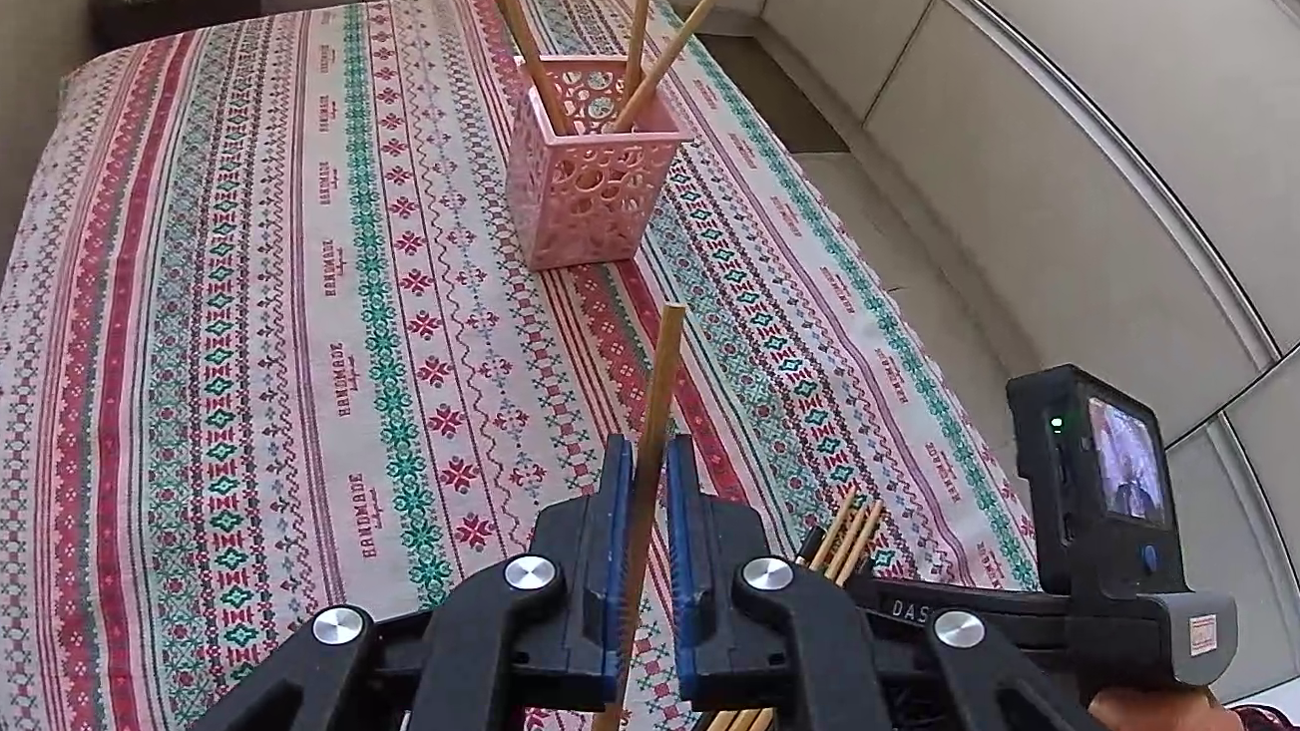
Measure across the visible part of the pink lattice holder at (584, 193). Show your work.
True size: about 11.8 cm
Edges: (597, 261), (601, 57)
Apparent size = sqrt((601 - 597)^2 + (261 - 57)^2) = 204 px
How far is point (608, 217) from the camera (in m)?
0.336
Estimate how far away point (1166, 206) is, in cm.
55.3
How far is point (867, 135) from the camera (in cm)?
105.0
